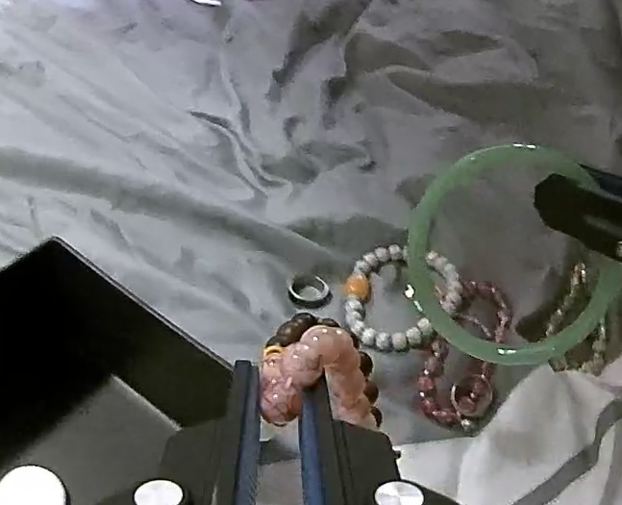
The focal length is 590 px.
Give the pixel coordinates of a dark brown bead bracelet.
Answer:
(364, 389)

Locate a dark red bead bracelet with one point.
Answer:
[462,391]

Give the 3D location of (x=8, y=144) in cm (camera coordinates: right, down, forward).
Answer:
(-18.1, -6.4, 31.9)

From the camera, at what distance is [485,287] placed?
0.304m

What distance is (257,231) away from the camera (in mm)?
316

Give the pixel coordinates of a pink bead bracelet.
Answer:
(320, 363)

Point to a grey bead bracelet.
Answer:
(387,340)

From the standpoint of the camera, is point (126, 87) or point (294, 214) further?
point (126, 87)

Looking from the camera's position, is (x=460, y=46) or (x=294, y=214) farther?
(x=460, y=46)

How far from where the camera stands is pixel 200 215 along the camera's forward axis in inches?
12.44

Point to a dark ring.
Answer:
[307,290]

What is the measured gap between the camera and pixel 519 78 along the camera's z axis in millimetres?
413

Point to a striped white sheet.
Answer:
[575,469]

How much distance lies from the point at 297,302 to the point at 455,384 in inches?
3.53

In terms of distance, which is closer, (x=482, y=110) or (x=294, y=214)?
(x=294, y=214)

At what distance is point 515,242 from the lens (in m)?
0.314

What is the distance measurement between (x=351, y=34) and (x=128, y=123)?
0.659 feet

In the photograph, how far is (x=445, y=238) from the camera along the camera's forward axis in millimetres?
325

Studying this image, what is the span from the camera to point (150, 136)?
374 mm

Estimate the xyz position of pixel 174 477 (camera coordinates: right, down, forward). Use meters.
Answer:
(-0.020, 0.034, 0.082)

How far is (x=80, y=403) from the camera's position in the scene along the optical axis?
248 millimetres

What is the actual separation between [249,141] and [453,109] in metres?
0.146

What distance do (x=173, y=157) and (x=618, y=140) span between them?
291mm
